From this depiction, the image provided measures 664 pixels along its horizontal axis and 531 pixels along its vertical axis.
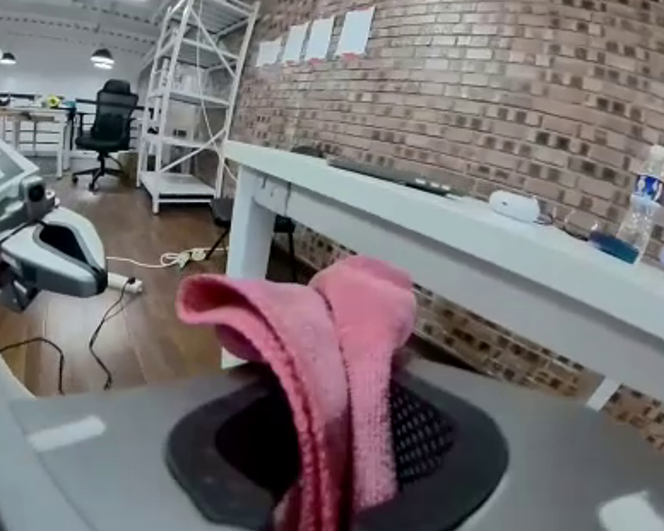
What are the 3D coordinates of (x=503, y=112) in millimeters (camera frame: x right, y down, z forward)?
(660, -568, 756)

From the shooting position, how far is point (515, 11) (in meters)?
0.581

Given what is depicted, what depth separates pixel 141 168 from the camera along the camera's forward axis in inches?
94.39

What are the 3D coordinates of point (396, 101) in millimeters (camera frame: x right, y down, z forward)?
(301, -766, 1042)

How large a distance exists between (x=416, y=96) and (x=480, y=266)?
1127mm

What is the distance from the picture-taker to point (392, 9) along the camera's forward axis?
36.11 inches

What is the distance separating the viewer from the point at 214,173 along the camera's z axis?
2361 mm

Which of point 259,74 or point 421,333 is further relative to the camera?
point 259,74

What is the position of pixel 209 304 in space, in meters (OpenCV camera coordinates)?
(-0.045, 0.015, 0.091)

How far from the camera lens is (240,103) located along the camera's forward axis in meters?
1.937

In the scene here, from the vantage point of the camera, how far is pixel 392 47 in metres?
0.978

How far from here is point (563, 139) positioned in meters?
0.641

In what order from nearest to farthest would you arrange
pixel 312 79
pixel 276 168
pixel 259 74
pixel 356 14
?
pixel 276 168 < pixel 356 14 < pixel 312 79 < pixel 259 74

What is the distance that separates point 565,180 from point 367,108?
959 mm

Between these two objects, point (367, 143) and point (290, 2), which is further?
point (290, 2)

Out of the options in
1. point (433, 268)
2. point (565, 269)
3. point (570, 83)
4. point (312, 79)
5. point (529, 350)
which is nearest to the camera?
point (565, 269)

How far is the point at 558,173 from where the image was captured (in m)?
0.684

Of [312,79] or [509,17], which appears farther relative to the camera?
[312,79]

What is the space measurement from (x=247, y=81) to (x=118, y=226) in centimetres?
156.4

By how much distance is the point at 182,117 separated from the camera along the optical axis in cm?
248.0

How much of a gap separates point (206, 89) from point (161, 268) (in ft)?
7.664

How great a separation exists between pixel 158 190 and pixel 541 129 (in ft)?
8.469

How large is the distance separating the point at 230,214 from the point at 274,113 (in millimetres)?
979
